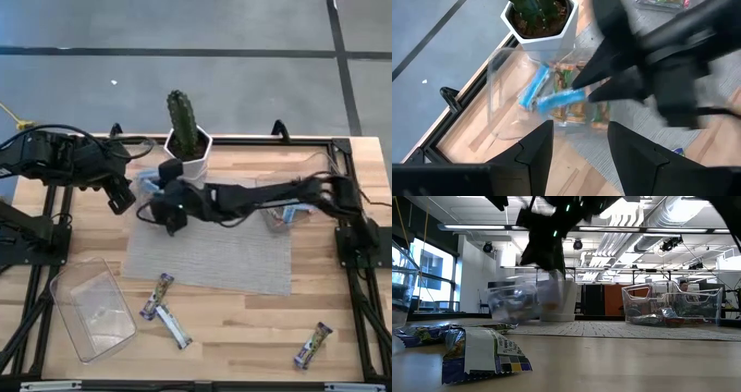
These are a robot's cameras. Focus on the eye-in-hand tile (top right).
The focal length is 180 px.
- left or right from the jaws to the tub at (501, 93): Left.
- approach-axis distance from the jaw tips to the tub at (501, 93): 13.4 in.
